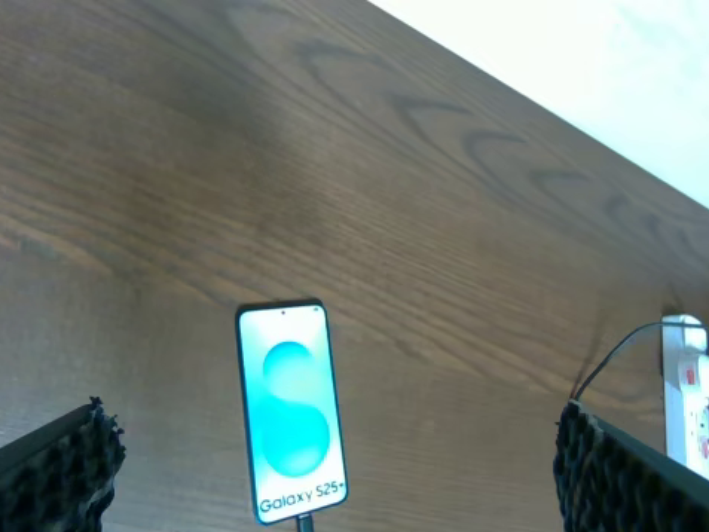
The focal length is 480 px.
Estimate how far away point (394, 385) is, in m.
0.425
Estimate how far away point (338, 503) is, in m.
0.374
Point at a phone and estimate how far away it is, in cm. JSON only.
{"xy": [287, 372], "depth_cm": 37.4}
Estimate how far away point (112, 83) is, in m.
0.364
